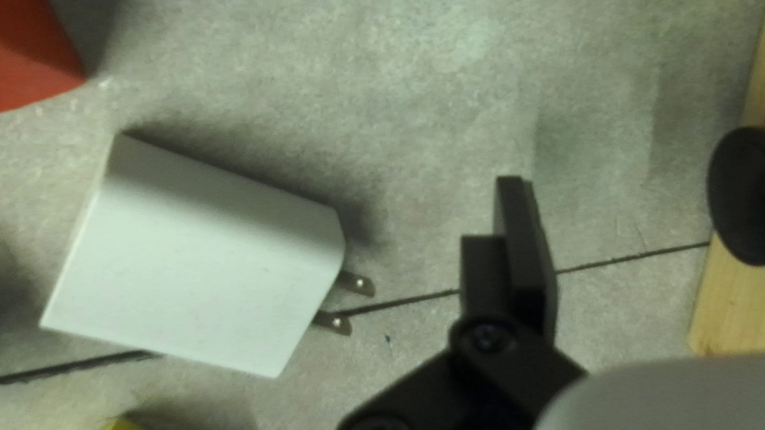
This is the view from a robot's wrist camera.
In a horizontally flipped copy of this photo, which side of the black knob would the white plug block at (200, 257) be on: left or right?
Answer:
right
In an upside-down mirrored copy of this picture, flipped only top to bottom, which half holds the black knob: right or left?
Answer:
right
